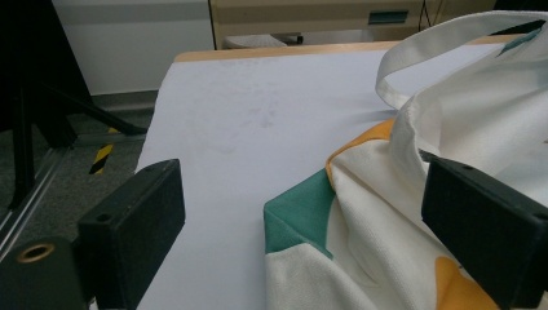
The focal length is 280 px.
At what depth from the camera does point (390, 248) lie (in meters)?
0.136

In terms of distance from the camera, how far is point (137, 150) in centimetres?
116.9

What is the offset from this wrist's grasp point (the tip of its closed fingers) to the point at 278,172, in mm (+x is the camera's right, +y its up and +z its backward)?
(-6, -7, -124)

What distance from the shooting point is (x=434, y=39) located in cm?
22.7

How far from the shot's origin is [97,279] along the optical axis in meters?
0.063

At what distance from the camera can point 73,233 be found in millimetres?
864

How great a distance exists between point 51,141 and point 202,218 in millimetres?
1245

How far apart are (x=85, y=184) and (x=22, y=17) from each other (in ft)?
1.880

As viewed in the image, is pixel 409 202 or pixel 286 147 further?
pixel 286 147

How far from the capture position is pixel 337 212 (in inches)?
7.62

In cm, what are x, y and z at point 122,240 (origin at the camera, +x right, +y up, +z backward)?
(-3.4, -1.9, -6.2)

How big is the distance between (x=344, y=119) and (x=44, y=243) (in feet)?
0.901

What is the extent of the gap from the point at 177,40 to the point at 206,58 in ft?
3.238

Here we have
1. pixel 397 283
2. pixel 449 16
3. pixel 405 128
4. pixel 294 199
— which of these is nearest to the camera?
pixel 397 283

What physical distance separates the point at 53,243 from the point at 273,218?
12.3 cm

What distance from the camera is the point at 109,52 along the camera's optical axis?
126.7 centimetres

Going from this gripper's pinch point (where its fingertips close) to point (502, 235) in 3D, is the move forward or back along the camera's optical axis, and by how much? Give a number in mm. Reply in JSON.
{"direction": "back", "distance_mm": 46}

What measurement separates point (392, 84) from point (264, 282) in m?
0.300

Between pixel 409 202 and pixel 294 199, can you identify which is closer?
pixel 409 202

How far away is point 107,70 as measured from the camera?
4.327 feet

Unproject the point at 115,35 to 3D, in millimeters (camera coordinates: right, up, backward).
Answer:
(-700, 528, -1229)

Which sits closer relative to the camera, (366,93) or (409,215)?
(409,215)

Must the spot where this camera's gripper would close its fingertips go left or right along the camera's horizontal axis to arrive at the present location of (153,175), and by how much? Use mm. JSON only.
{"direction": "left", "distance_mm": 46}

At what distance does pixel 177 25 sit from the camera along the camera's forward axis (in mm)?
1253

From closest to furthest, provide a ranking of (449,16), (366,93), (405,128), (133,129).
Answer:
(405,128), (366,93), (133,129), (449,16)

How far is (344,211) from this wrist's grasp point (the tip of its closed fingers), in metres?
0.063

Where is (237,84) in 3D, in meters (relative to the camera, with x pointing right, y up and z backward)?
(-0.047, 0.090, -0.357)
